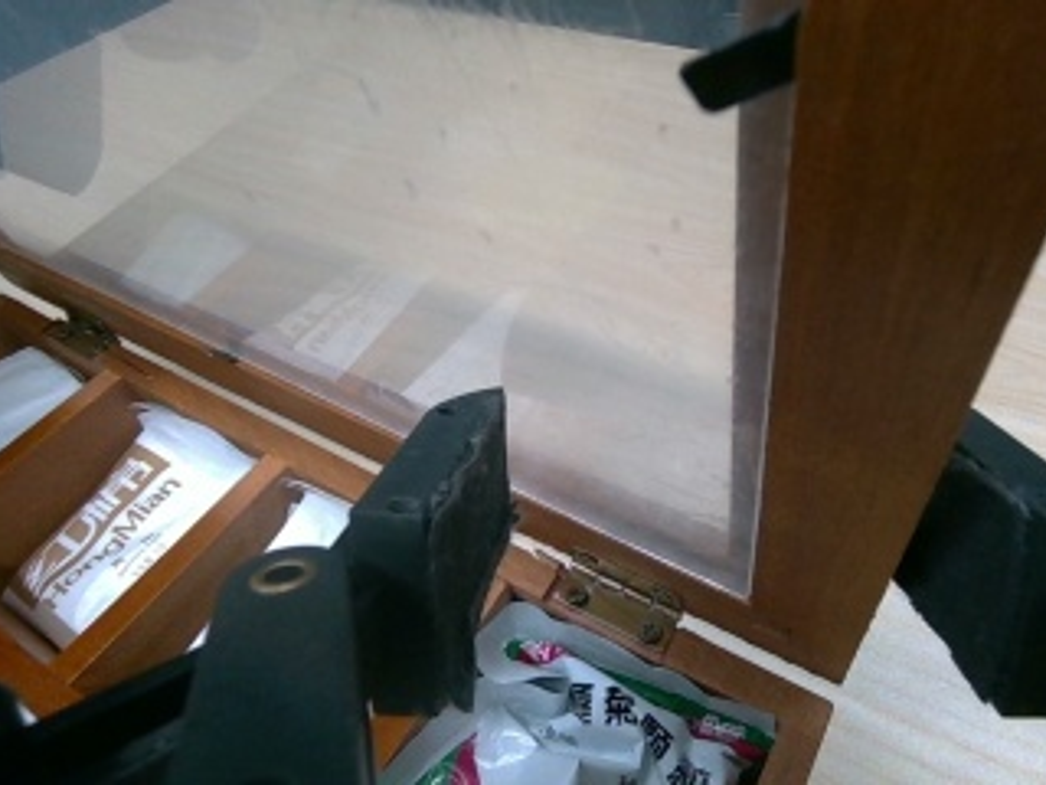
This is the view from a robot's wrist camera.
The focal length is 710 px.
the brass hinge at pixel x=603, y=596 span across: 12 millimeters
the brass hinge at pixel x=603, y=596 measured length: 25 millimeters
